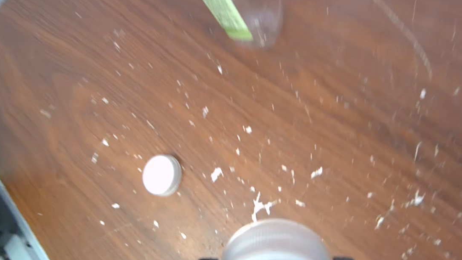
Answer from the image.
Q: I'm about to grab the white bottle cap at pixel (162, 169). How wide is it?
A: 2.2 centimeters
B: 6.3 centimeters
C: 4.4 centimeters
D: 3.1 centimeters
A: C
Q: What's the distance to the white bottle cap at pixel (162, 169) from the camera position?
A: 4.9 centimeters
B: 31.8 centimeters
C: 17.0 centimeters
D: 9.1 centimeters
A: B
